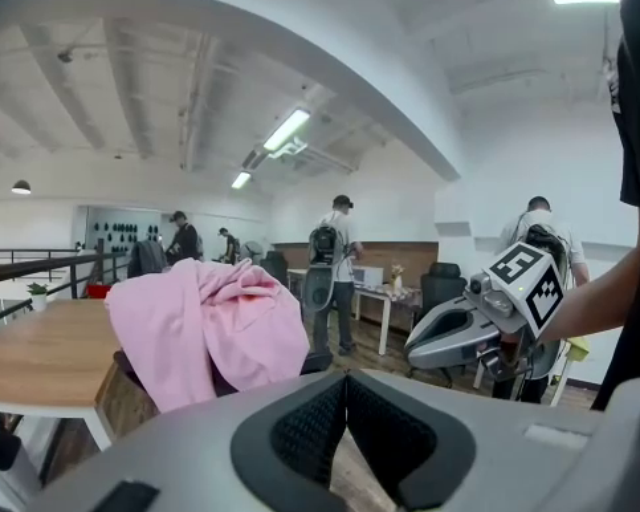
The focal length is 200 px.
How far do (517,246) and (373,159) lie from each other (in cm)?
347.2

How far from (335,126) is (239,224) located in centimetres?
365.5

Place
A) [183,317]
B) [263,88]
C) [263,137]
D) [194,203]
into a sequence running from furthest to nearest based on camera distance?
[194,203] > [263,137] > [263,88] > [183,317]

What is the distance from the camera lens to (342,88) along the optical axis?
1018 mm

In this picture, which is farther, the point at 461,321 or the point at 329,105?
the point at 329,105

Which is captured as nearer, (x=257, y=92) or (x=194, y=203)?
(x=257, y=92)

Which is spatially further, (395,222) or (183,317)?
(395,222)

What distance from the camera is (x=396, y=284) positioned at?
2.53 metres

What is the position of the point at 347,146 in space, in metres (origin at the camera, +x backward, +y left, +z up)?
(-3.247, -0.444, 1.914)

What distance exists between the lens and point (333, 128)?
2.77m

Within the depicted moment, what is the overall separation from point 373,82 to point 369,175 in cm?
233.8

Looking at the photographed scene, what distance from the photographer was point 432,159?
1.65 meters

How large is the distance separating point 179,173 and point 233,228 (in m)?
2.01

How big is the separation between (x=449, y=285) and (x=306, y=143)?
2.74m

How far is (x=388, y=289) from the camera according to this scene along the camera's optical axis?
2.38 meters

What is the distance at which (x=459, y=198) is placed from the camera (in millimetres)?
1879

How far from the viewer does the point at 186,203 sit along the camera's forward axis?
15.112 feet

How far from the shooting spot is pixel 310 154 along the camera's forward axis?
319.3cm

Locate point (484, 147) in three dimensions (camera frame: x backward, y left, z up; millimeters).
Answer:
(-1655, -1784, 1254)

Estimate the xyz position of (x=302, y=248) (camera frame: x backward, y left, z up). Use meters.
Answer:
(-4.525, 0.390, 0.165)

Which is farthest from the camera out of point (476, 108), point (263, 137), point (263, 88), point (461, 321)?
point (263, 137)

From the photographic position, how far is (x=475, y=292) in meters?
0.20

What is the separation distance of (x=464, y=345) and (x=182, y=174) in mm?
6083
